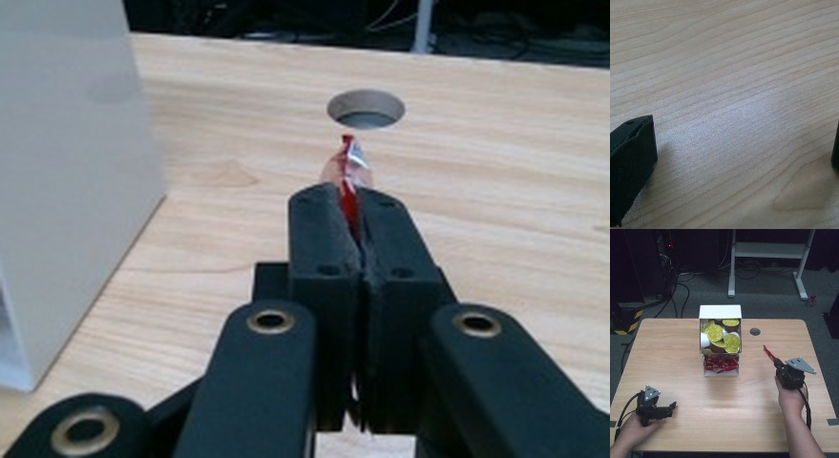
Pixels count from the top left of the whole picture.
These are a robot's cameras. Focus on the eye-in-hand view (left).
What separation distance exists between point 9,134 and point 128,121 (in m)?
0.076

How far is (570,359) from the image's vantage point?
0.223 meters

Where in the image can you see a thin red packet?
(349, 170)

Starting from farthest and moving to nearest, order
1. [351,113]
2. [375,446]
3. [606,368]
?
[351,113]
[606,368]
[375,446]

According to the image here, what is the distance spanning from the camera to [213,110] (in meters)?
0.371

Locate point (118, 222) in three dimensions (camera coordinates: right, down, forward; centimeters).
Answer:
(-8.7, -0.3, 26.1)

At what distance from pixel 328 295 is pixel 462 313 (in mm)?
18

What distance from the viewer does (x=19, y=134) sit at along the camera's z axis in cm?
19.0

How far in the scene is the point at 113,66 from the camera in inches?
9.37

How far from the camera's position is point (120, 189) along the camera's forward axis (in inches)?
10.19

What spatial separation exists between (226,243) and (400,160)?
0.115 meters

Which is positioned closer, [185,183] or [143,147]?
[143,147]

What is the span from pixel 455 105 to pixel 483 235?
0.124 m

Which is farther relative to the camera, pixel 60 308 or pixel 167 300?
pixel 167 300

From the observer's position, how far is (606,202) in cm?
29.2

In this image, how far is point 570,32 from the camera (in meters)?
1.892

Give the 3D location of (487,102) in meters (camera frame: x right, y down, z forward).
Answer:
(0.119, -0.083, 0.369)

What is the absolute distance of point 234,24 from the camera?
1.873 meters
